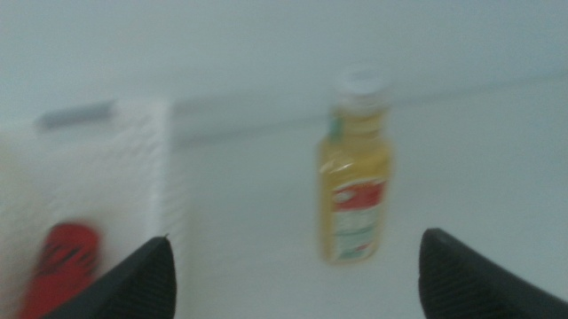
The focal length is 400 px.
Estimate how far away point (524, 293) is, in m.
0.080
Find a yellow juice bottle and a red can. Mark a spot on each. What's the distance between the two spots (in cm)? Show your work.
Yellow juice bottle: at (353, 163), depth ≈ 31.1 cm
Red can: at (66, 267), depth ≈ 38.1 cm
Difference in the image plane ≈ 27.9 cm
Depth difference = 38.1 - 31.1 = 7.0 cm
Distance = √(difference in the image plane² + depth difference²) = √(27.9² + 7.0²) = 28.8 cm
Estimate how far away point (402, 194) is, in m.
0.478
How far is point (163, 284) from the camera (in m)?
0.107
